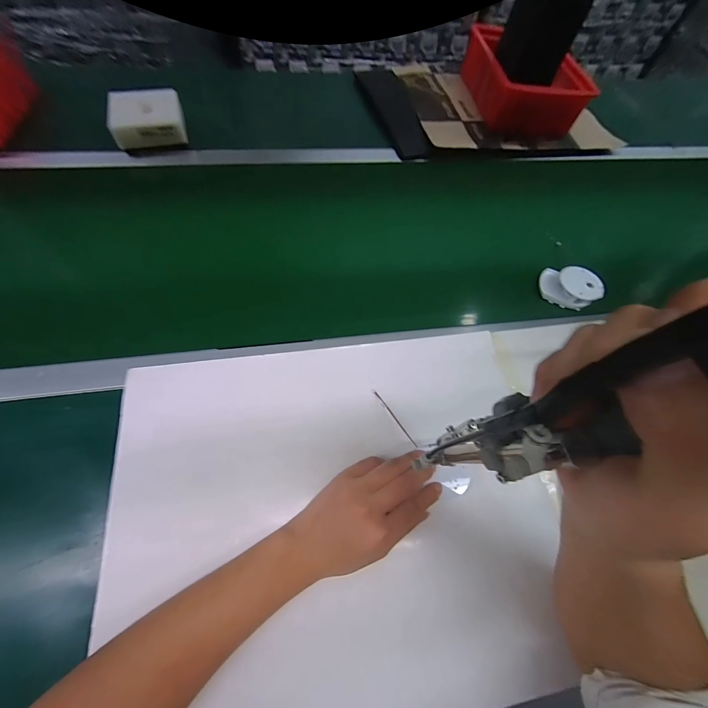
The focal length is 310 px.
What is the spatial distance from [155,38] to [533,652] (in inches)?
96.41

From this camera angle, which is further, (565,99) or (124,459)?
(565,99)

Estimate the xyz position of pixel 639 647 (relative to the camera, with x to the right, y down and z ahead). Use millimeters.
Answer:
(198, 203, 213)

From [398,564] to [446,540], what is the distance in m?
0.059

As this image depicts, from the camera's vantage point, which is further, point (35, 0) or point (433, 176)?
point (35, 0)

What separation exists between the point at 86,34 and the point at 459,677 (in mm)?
2453

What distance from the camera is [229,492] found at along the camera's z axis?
374 mm

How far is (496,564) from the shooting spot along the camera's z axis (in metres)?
0.325

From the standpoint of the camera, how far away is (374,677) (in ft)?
1.008

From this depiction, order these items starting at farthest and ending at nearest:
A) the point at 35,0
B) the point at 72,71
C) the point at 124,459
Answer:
the point at 72,71, the point at 35,0, the point at 124,459

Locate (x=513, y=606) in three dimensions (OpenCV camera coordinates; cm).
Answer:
(16.1, 25.4, 31.0)

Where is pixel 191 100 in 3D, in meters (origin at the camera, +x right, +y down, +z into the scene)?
(-0.894, -1.400, 1.695)

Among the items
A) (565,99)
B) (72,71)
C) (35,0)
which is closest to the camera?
(565,99)

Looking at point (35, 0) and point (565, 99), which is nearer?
point (565, 99)

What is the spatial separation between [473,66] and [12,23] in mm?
1919

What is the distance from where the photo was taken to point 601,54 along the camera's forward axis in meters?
1.846

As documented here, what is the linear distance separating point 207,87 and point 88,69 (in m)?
0.518

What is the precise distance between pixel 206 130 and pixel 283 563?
2282 mm

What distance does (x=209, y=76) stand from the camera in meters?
1.640

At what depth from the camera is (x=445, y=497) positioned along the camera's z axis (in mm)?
352

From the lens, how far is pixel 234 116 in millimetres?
1774

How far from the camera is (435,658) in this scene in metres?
0.312

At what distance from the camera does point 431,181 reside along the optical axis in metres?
0.720
